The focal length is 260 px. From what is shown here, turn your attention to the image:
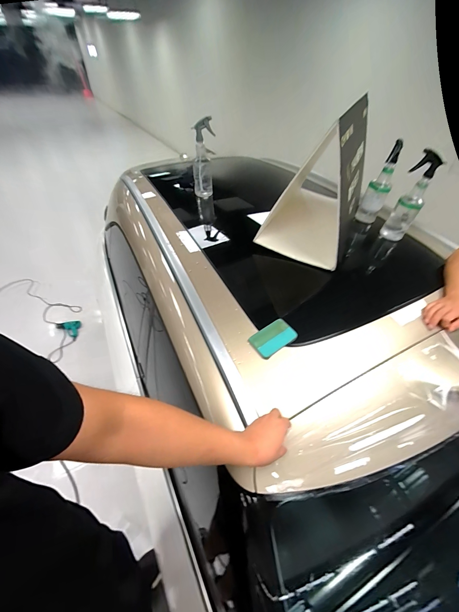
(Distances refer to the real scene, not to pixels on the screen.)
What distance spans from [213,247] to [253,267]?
1.21 m

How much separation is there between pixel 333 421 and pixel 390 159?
1042 mm

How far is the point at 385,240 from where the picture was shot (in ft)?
3.71

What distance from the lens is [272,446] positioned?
47.1 centimetres

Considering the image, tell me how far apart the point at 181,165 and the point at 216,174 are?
26.8cm

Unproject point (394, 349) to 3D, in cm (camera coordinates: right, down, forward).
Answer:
(46.3, 12.2, 73.5)

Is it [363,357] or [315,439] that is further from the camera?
[363,357]

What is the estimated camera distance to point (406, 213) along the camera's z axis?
3.308 ft

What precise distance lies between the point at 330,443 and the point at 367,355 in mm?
260

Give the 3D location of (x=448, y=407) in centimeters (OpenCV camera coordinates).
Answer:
(54.7, 25.3, 65.6)

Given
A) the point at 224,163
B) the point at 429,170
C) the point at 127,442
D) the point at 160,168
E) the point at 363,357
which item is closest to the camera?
the point at 127,442

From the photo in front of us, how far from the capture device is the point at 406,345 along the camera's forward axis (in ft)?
2.45

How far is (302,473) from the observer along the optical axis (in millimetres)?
570

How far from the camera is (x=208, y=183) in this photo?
50.70 inches

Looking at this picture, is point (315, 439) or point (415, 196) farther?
point (415, 196)

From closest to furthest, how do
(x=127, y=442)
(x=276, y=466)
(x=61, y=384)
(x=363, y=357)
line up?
(x=61, y=384) < (x=127, y=442) < (x=276, y=466) < (x=363, y=357)

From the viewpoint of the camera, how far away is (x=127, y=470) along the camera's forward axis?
176.0cm

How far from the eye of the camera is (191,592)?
2.598 feet

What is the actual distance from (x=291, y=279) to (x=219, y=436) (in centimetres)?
64.4

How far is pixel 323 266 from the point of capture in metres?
0.89

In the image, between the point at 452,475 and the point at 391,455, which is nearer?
the point at 391,455

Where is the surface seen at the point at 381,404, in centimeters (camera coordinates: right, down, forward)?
(37.3, 24.2, 64.3)

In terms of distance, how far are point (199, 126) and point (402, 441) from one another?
141.3 centimetres
